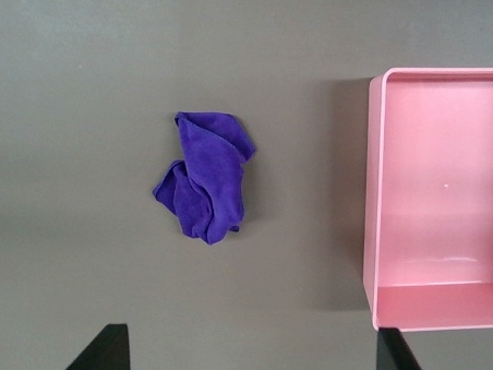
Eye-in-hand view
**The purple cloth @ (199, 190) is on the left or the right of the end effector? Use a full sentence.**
In this image, the purple cloth @ (199, 190) sits on the gripper's left.

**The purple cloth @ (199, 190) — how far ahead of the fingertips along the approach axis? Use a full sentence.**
The axial distance from the jaws to the purple cloth @ (199, 190) is 0.363 metres.

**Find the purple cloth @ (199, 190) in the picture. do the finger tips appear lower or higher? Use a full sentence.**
The finger tips are lower in the picture.

